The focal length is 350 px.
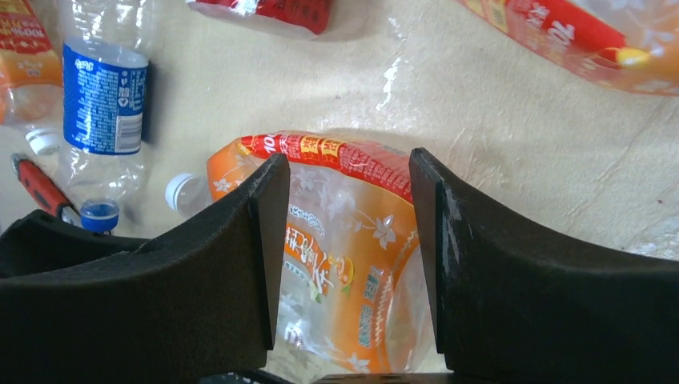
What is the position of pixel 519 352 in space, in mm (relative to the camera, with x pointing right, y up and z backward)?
(32, -29, -63)

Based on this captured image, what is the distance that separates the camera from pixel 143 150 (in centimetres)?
35.1

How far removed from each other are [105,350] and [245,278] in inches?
1.83

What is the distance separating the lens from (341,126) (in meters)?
0.24

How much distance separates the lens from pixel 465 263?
0.08 meters

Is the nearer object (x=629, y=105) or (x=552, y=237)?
(x=552, y=237)

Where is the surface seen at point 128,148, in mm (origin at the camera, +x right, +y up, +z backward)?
(-227, 51, -359)

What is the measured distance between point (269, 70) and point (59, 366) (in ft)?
0.86

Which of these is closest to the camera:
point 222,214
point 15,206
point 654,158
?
point 222,214

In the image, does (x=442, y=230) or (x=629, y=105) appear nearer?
(x=442, y=230)

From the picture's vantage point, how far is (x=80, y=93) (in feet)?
1.11

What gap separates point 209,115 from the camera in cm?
30.6

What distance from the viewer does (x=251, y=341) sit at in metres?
0.10

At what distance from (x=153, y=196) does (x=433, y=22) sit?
293 mm

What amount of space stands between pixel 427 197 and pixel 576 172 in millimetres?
104

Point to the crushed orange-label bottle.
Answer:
[344, 241]

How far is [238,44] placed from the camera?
29.6cm

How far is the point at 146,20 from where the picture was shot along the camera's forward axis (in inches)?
14.47
